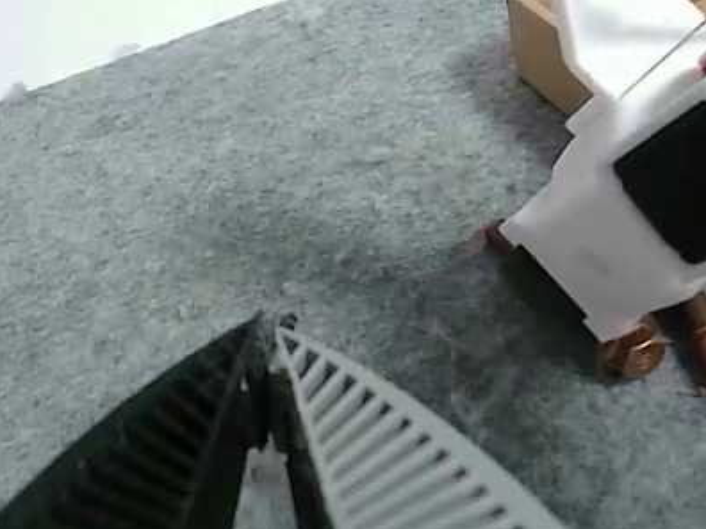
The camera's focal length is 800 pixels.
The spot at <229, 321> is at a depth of 11.0 in.
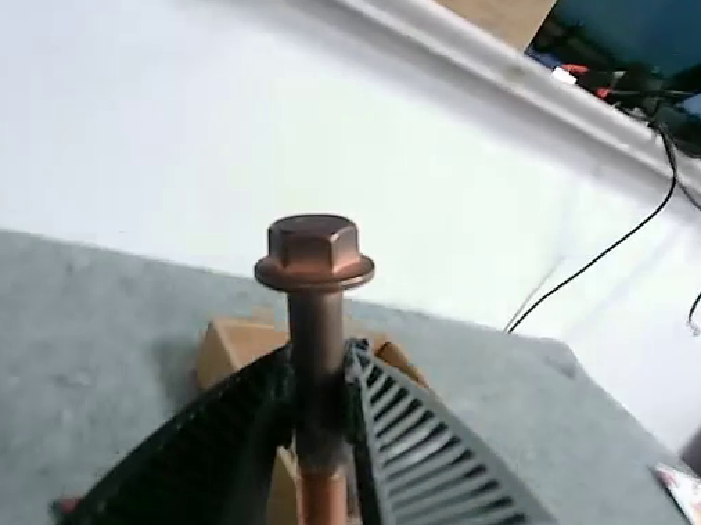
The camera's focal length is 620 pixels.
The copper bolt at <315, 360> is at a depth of 4.4 in.
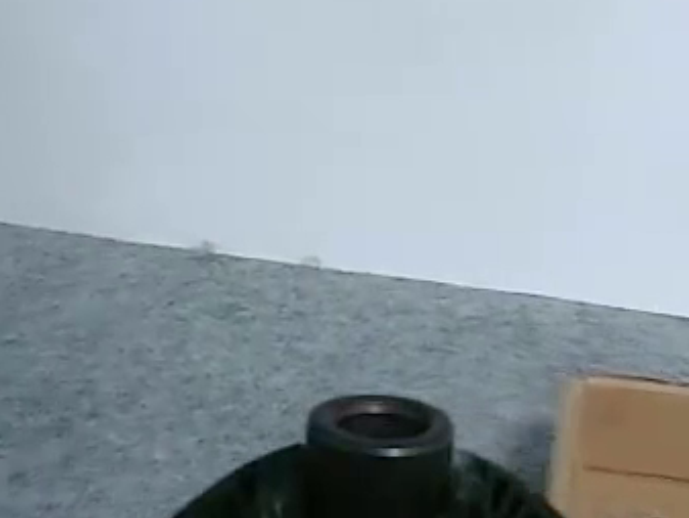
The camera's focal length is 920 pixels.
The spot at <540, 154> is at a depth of 17.2 in.
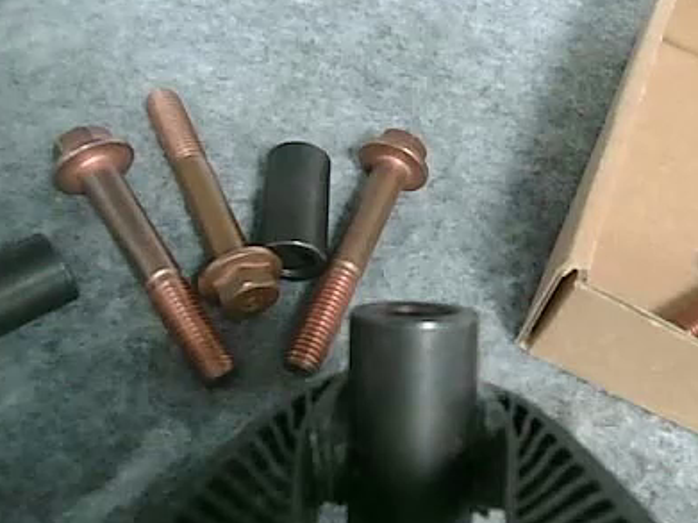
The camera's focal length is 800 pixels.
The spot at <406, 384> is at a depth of 4.5 in.
